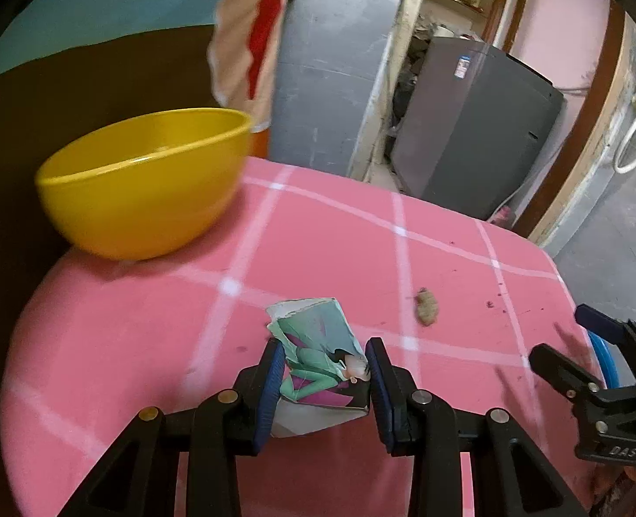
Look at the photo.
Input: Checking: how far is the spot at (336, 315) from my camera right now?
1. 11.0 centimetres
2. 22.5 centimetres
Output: 1
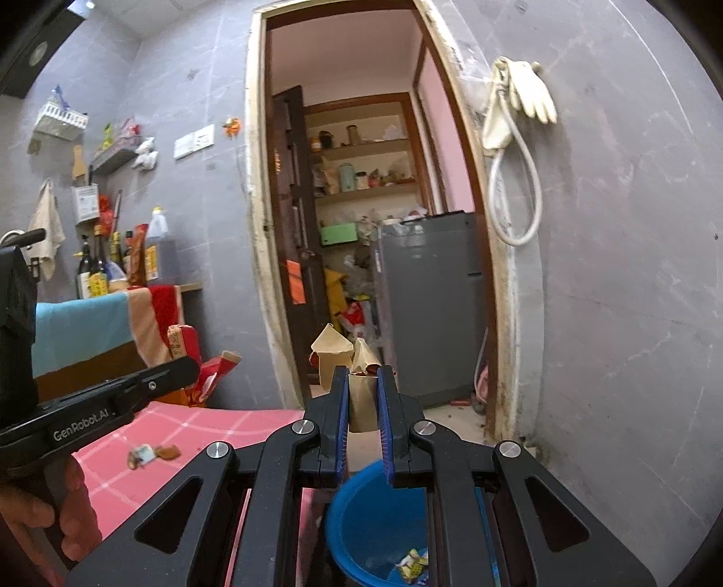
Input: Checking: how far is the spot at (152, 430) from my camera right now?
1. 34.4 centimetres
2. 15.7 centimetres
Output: 1
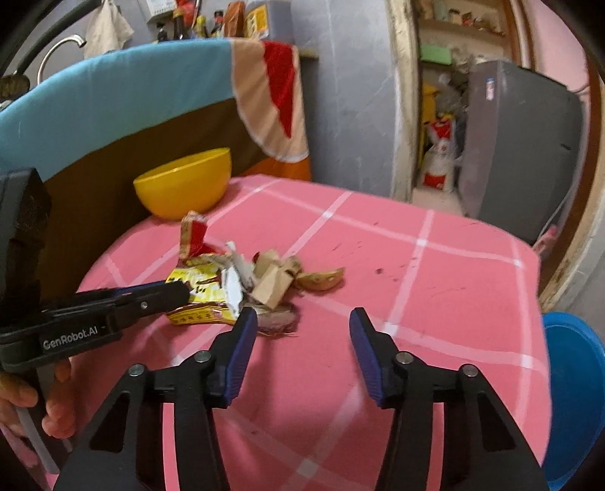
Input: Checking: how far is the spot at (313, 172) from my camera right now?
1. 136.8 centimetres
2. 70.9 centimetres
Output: 2
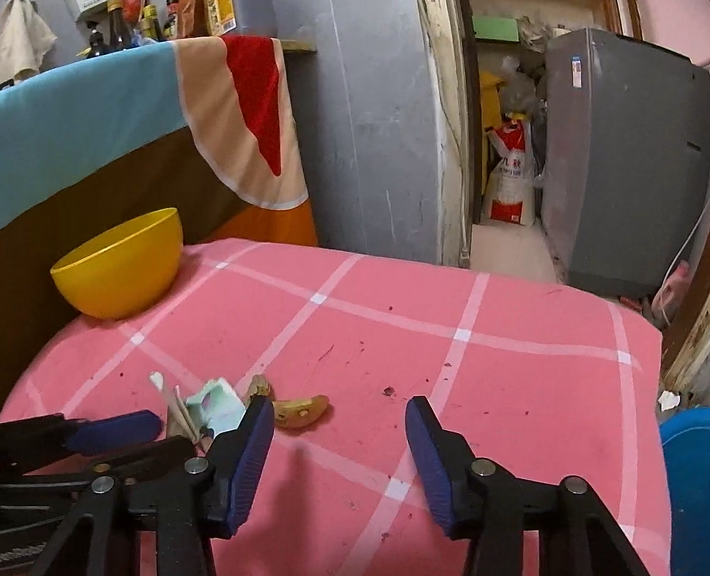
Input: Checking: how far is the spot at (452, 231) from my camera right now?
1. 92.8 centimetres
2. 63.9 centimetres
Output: 2
